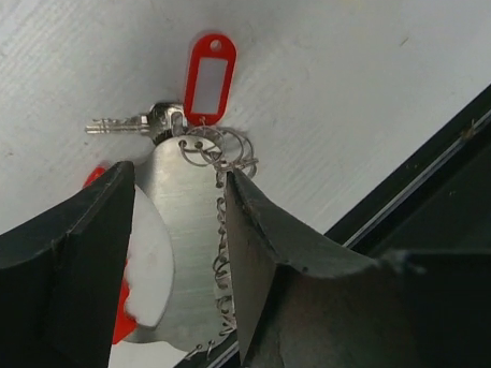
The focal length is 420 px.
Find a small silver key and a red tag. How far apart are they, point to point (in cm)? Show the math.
Small silver key: at (164, 121), depth ≈ 21.9 cm
Red tag: at (212, 59), depth ≈ 20.9 cm
Offset in the image plane ≈ 3.9 cm
Depth offset = 21.9 − 20.9 = 1.0 cm
Total distance = √(offset in the image plane² + depth offset²) = √(3.9² + 1.0²) = 4.0 cm
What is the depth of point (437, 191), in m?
0.253
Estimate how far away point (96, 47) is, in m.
0.205
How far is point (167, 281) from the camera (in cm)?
25.0
